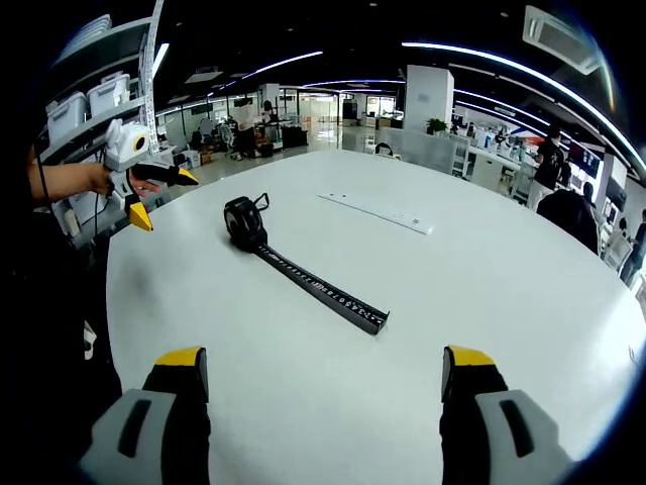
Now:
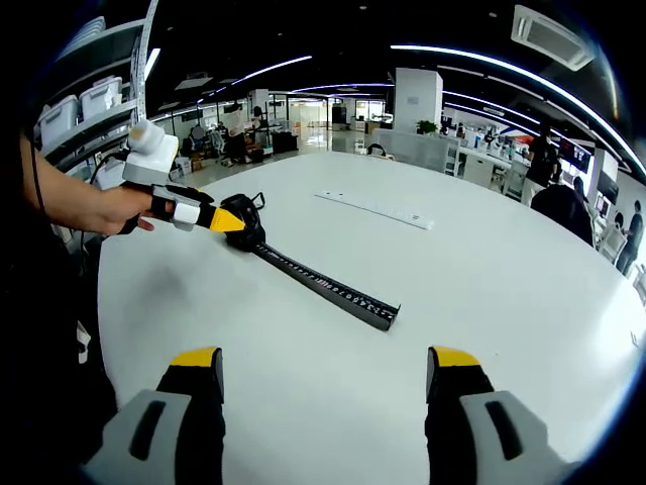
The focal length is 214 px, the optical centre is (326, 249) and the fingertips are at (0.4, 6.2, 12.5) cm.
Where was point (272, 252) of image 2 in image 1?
[272, 253]
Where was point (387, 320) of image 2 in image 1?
[376, 325]
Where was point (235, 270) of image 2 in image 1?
[237, 271]
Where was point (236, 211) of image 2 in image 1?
[239, 215]
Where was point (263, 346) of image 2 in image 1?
[260, 345]
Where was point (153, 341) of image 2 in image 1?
[158, 336]
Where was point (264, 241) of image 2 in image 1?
[266, 243]
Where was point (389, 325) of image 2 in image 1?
[377, 330]
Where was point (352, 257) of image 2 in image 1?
[350, 261]
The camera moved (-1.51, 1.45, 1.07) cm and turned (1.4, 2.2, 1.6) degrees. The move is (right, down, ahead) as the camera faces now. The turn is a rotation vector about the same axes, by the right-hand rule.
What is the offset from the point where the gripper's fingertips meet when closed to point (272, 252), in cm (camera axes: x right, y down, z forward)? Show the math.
Match in image 1: (272, 253)
Lens distortion: small
Corrected for the turn = (272, 253) rotated by (-1.4, -2.2, -1.6) degrees = (263, 260)
Parallax in x = 263 - 272 = -9 px, too small to triangulate
Depth: about 33.0 cm
Right of the camera: about -8.6 cm
Down from the camera: about 0.4 cm
Offset = (right, down, depth) - fingertips = (-8.6, 0.4, 33.0) - (0.4, 6.2, 12.5) = (-9.0, -5.8, 20.5) cm
Would closing now pinch that exact spot? no
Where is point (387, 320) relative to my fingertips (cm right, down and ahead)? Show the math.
Match in image 1: (376, 325)
Lens distortion: small
Corrected for the turn = (376, 325) rotated by (-1.4, -2.2, -1.6) degrees = (370, 329)
Parallax in x = 370 - 387 = -17 px
Pixels from centre = 370 - 326 = 44 px
Depth = (focal length * move right - pixels from centre * move ahead) / parallax = (214 * (-1.51) - 44 * 1.07) / (-17) = (-323.14 - 47.08) / (-17) = -370.22 / (-17) = 21.8 cm
Right of the camera: about 6.7 cm
Down from the camera: about 7.8 cm
Offset = (right, down, depth) - fingertips = (6.7, 7.8, 21.8) - (0.4, 6.2, 12.5) = (6.3, 1.6, 9.3) cm
Would closing now pinch that exact spot? no
